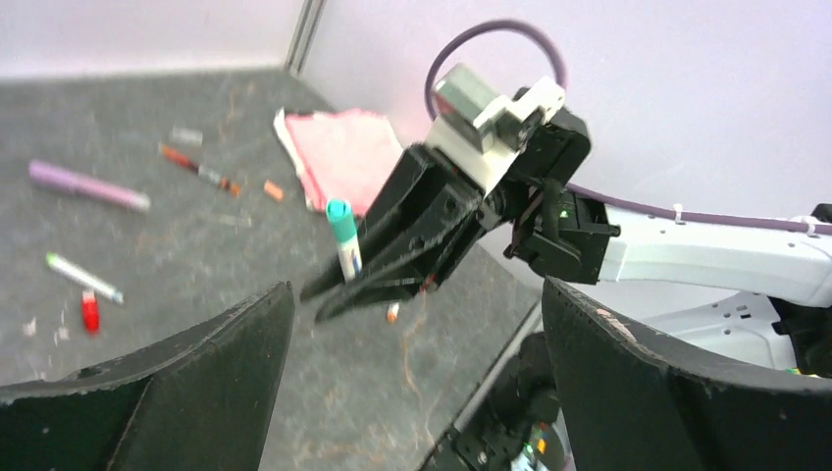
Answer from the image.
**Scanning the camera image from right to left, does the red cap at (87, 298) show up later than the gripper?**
yes

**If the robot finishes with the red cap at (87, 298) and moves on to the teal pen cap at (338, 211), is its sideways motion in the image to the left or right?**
right

